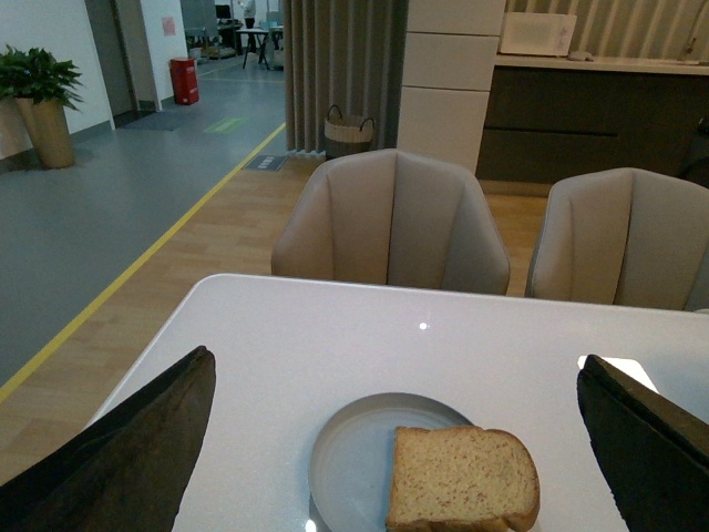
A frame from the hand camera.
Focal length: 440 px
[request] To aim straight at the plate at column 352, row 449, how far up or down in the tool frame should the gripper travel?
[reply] Down 13.7 in
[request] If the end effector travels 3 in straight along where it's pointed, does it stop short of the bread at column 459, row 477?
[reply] Yes
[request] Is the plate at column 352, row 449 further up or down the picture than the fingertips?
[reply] Down
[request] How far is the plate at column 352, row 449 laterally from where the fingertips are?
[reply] Left 0.4 in
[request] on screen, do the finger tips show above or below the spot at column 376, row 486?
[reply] Above
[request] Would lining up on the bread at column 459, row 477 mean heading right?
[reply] Yes
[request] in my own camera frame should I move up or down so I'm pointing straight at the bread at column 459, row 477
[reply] Down
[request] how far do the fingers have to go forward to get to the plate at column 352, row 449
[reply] About 9.8 in
